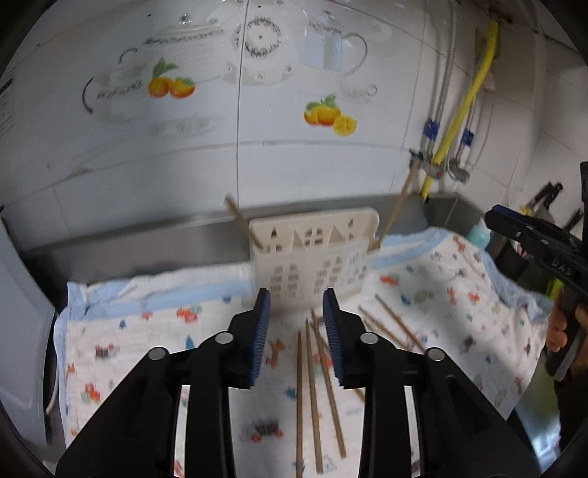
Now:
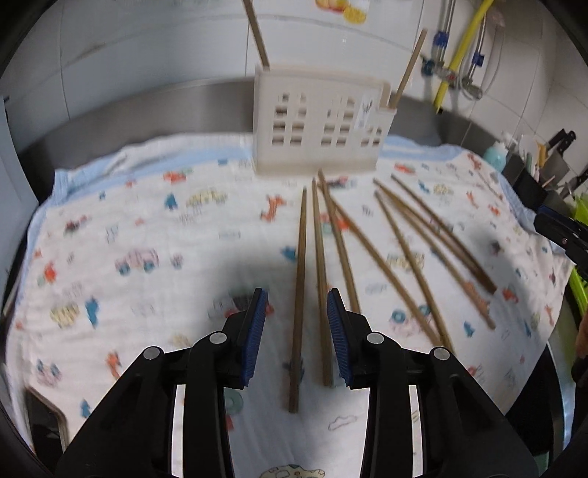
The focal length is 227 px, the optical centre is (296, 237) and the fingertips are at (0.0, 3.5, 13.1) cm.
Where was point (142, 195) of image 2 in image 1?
[162, 333]
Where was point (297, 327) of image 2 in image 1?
[298, 442]
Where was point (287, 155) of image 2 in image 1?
[283, 304]
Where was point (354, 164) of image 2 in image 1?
[343, 296]
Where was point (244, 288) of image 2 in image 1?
[261, 419]
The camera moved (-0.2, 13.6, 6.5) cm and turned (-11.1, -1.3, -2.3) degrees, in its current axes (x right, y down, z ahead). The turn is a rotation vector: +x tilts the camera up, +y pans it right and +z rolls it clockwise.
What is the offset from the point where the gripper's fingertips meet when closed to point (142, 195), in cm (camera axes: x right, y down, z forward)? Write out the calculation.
In image 1: (162, 333)
Lens distortion: too large to triangulate
Estimated depth ≈ 24.3 cm
Right of the camera ≈ -20.1 cm
Down from the camera ≈ -5.5 cm
Offset = (right, down, depth) - fingertips = (-20.1, -5.5, 24.3) - (0.0, 3.5, 13.1) = (-20.1, -9.0, 11.2) cm
Is that point where the fingertips would close? no
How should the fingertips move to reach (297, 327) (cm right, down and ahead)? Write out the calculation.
In image 1: (298, 442)
Lens distortion: too large to triangulate
Estimated depth ≈ 16.9 cm
Right of the camera ≈ 0.1 cm
Down from the camera ≈ 7.0 cm
Offset = (right, down, depth) - fingertips = (0.1, 7.0, 16.9) - (0.0, 3.5, 13.1) = (0.1, 3.5, 3.8) cm
Is that point where the fingertips would close? no
